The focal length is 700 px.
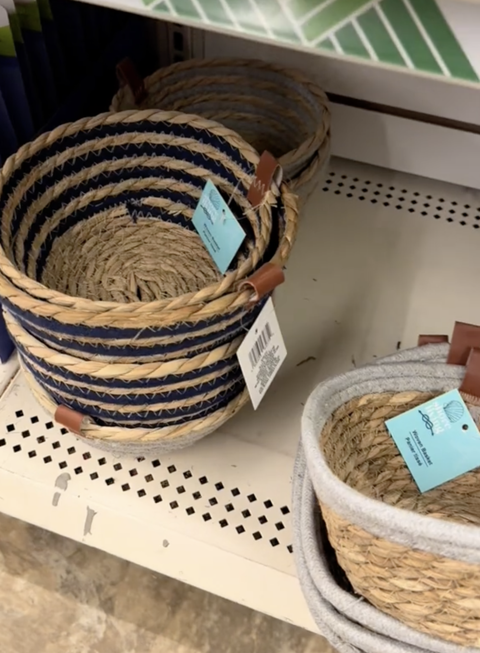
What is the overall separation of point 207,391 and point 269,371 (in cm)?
6

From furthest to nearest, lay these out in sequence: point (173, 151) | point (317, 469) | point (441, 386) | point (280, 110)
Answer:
point (280, 110) > point (173, 151) > point (441, 386) > point (317, 469)

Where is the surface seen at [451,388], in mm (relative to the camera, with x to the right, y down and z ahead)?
(198, 57, 657)

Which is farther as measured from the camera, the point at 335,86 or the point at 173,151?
the point at 335,86

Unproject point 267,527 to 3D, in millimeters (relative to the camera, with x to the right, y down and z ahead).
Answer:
(28, 206, 722)

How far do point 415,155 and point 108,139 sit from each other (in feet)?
1.56

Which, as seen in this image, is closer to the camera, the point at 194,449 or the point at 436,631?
the point at 436,631

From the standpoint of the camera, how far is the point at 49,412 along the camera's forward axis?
687 millimetres

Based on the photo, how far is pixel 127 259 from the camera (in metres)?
0.83

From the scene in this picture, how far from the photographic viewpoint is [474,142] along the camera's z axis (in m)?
0.97

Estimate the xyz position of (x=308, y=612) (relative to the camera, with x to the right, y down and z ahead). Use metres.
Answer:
(0.07, 0.28, 0.69)

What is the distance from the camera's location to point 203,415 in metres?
0.68

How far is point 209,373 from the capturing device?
627mm

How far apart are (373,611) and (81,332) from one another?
12.5 inches

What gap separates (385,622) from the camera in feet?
1.79

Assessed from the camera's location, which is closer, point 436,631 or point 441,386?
point 436,631

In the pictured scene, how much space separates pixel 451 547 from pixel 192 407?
10.7 inches

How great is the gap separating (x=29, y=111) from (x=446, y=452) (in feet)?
1.83

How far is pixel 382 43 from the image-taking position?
1.43 ft

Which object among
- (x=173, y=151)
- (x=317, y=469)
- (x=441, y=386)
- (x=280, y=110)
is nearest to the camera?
(x=317, y=469)

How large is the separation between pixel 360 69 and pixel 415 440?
531mm

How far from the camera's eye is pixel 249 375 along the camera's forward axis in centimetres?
63

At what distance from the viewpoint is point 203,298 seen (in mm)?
552
